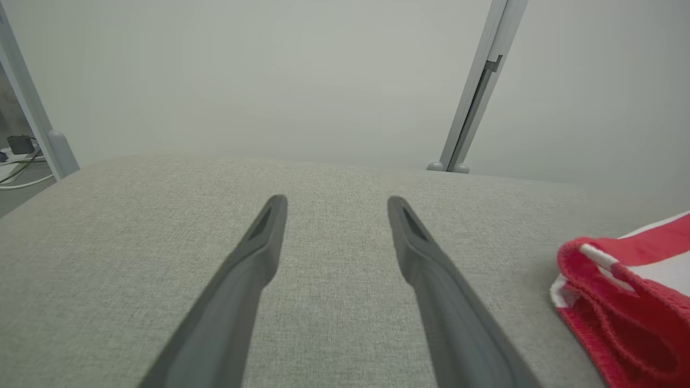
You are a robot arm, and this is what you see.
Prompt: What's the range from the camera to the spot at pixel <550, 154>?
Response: 26.3 inches

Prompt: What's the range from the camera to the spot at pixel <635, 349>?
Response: 6.4 inches

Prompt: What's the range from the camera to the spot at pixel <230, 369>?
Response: 2.3 inches

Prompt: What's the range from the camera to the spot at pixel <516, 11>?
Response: 19.4 inches

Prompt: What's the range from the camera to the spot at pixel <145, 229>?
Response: 9.2 inches

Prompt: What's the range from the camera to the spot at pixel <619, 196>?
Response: 14.9 inches

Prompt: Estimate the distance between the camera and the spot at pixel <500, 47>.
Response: 21.0 inches

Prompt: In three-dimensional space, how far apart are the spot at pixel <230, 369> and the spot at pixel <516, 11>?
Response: 27.1 inches

